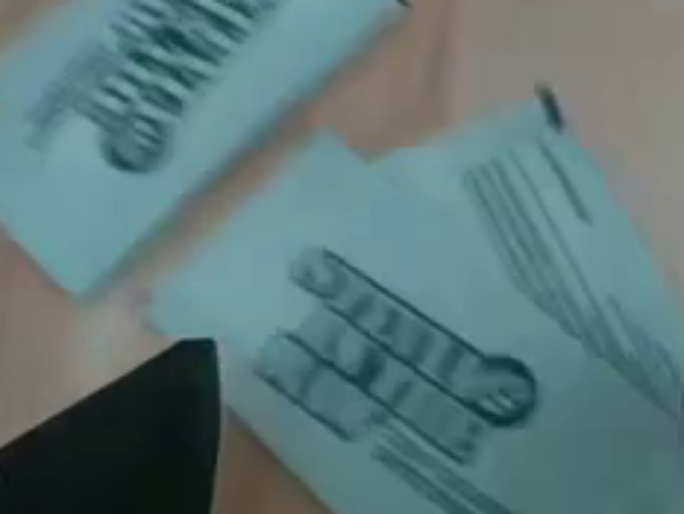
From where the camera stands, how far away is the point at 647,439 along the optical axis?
4.35 inches

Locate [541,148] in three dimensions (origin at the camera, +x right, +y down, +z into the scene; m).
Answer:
(0.026, -0.014, 0.122)

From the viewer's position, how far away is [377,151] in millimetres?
124

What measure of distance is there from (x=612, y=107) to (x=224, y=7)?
0.178 feet

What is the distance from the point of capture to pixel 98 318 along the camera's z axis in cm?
12.1

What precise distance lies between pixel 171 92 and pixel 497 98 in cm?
4.3

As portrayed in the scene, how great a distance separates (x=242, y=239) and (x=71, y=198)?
0.02m

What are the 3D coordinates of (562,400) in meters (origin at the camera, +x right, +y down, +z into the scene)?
(0.026, 0.017, 0.112)

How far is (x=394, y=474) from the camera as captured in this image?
11.1cm

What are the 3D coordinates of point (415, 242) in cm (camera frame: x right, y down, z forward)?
(0.9, -0.2, 11.9)

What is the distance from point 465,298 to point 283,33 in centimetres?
4.4

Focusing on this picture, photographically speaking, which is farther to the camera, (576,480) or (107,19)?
(107,19)

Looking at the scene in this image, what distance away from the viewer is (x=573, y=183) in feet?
0.40

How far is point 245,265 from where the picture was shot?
0.12 meters

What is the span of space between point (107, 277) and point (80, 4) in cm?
4.0

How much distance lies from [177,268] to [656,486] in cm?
6.3

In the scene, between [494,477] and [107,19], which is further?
[107,19]

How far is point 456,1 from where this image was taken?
0.426ft

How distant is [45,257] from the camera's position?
0.402 ft

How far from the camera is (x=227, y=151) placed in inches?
4.89
